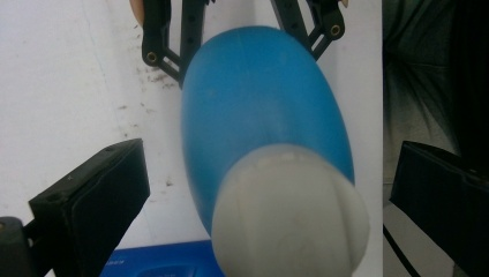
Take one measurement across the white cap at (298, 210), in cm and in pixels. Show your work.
Actual span ≈ 3.0 cm
Edge pixels: (215, 210), (365, 210)
Span in the image = 365 - 215 = 150 px
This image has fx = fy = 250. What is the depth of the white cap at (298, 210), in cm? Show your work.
Distance from the camera = focal length × actual span / span in the image = 250 × 3.0 / 150 = 5.0 cm
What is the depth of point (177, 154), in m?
0.292
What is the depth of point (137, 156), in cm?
10.8
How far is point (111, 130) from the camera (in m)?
0.285
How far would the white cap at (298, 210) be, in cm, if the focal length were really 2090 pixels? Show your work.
Distance from the camera = focal length × actual span / span in the image = 2090 × 3.0 / 150 = 41.8 cm
